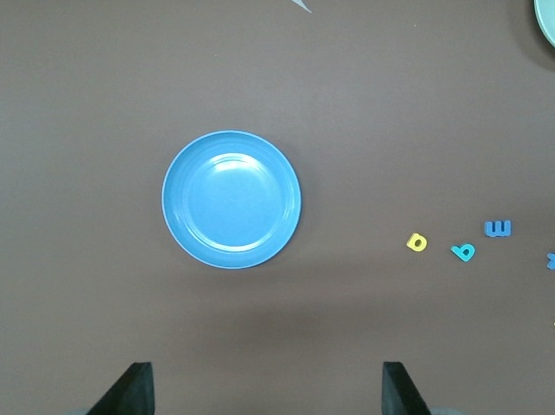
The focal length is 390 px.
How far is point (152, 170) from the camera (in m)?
0.570
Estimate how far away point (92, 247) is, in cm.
58.4
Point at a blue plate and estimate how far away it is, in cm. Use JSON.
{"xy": [231, 197], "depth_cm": 57.0}
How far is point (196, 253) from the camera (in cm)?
56.5
